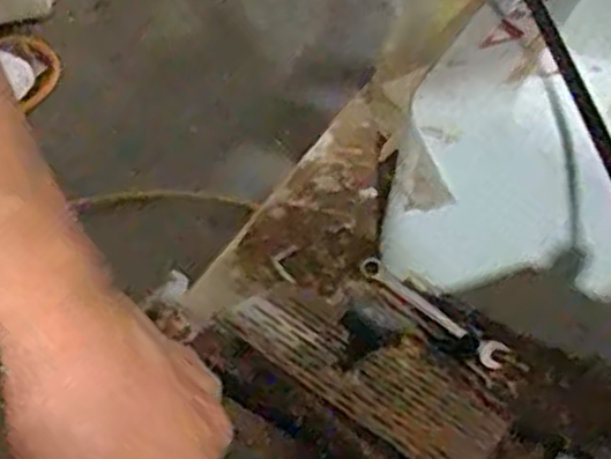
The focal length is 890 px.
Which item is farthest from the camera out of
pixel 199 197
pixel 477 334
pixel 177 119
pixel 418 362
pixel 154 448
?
pixel 177 119

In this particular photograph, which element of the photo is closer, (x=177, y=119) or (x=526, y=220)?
(x=526, y=220)

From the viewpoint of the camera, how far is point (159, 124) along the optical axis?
7.383ft

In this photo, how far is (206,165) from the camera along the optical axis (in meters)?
2.21

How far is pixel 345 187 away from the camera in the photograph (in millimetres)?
973

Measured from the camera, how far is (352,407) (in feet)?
2.17

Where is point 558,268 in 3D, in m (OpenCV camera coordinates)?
(0.210, 0.033, 0.747)

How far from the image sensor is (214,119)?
7.224 feet

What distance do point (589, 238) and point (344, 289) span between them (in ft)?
0.89

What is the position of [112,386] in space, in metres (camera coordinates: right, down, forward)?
(-0.070, 0.057, 0.319)

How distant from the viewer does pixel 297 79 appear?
2.17 meters

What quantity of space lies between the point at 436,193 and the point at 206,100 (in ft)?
5.11

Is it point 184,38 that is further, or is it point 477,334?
point 184,38

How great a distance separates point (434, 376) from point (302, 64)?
1.54m

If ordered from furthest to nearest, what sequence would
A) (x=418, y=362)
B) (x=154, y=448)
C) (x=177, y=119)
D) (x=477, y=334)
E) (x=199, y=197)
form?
(x=177, y=119)
(x=199, y=197)
(x=477, y=334)
(x=418, y=362)
(x=154, y=448)

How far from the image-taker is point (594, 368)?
771 mm

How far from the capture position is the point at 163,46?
2336mm

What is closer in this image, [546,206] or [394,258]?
[546,206]

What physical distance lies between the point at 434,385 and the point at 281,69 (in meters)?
1.58

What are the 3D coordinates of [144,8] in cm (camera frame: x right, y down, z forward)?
(-42.5, -58.2, 238.1)

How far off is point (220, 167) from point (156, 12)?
0.49 meters

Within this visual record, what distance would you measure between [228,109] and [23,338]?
1897mm

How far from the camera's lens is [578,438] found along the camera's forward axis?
2.631ft
